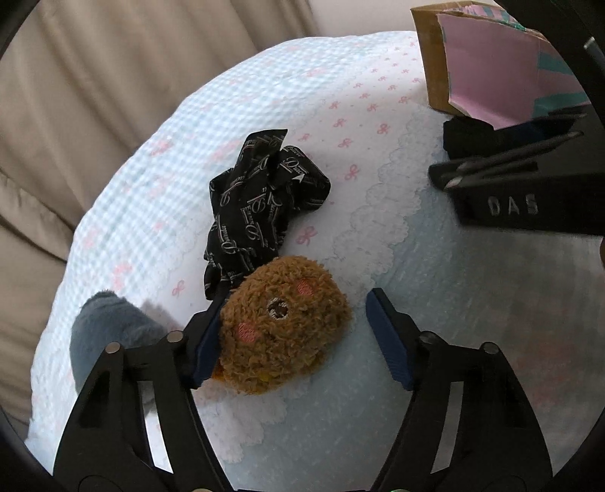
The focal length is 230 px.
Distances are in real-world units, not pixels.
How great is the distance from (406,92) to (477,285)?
0.691 ft

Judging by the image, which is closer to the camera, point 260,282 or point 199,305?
point 260,282

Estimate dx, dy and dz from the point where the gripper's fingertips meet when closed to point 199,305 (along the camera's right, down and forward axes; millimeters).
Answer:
(-69, 14, 14)

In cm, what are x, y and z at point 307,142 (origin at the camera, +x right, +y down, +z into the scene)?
(0.6, -8.5, 20.5)

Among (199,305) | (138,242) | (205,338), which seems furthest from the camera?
(138,242)

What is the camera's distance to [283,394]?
10.0 cm

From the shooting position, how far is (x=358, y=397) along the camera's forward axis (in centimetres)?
8.7

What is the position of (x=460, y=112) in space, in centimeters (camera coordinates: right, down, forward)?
(14.5, -11.0, 15.3)

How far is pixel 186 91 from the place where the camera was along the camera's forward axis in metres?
0.467

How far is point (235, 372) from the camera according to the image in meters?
0.085

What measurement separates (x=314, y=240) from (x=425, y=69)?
0.191 metres

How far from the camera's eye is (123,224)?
26.6cm

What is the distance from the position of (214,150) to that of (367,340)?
27.7cm

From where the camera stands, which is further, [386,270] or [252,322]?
[386,270]

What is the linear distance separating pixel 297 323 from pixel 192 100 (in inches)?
18.19

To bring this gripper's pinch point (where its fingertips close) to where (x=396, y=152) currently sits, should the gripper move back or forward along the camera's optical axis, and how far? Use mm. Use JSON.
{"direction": "forward", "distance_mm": 29}

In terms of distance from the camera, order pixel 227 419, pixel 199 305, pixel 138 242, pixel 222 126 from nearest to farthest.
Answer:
pixel 227 419, pixel 199 305, pixel 138 242, pixel 222 126

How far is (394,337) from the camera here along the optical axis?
0.247 ft

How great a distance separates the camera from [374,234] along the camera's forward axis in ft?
0.430

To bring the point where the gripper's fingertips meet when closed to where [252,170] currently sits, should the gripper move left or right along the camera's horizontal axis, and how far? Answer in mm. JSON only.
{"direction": "left", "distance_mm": 30}

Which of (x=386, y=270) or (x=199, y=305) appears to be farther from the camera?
(x=199, y=305)

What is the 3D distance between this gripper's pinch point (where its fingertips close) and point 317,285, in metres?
0.033

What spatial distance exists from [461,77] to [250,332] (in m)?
0.240

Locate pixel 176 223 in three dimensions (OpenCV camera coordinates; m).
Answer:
(-0.126, -0.010, 0.212)

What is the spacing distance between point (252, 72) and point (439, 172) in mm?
432

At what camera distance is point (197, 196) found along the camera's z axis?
0.736 ft

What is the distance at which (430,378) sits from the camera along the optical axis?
0.052 metres
